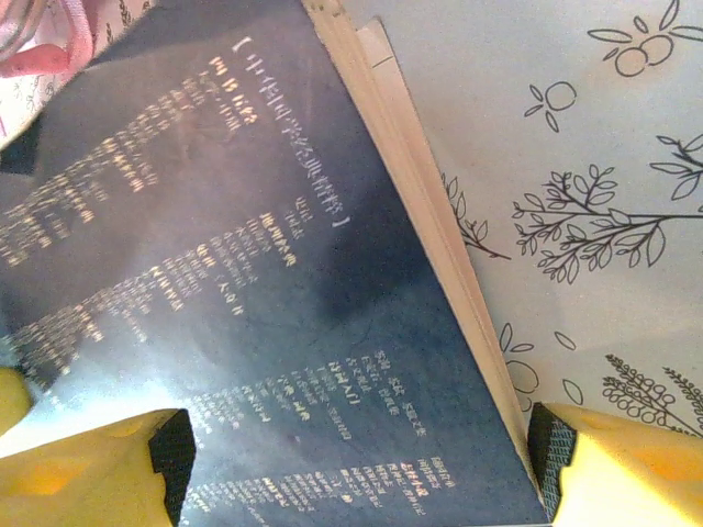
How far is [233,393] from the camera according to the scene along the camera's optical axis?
0.363 ft

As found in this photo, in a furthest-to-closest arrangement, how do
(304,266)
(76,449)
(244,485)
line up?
(244,485) → (304,266) → (76,449)

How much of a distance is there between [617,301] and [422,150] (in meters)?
0.056

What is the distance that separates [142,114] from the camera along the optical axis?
0.090 meters

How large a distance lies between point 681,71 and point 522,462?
0.082 m

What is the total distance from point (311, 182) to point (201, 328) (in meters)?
0.048

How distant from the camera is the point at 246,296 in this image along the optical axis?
0.099 meters

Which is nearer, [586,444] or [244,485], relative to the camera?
[586,444]

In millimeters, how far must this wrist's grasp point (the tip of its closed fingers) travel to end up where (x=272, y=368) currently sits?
26

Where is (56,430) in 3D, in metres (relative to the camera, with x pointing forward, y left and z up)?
(0.138, 0.097, -0.055)

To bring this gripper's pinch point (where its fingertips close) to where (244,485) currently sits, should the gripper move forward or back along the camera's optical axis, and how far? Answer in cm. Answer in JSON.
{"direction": "forward", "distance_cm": 2.9}

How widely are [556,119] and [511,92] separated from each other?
1.1 cm

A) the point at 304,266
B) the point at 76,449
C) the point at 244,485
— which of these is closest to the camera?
the point at 76,449

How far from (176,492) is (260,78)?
84mm

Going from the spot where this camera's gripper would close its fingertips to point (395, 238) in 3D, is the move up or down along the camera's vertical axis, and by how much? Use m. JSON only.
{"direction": "up", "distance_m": 0.040}

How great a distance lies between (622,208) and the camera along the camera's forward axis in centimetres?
8.4

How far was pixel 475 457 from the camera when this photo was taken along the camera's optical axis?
0.097m

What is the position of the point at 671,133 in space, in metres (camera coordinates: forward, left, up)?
(0.077, -0.058, 0.024)

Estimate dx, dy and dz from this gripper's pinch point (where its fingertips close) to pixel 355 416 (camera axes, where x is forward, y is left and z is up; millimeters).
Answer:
(9, 1, -1)

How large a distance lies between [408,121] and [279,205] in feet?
0.141

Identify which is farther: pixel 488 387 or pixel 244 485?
pixel 244 485

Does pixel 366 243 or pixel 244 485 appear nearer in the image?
pixel 366 243

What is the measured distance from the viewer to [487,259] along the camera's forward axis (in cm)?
10.3

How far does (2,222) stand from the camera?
11.1 centimetres

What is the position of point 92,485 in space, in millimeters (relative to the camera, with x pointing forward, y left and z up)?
(61, 38, -32)

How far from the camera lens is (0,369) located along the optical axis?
12.6 centimetres

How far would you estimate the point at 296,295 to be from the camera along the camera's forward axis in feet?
0.313
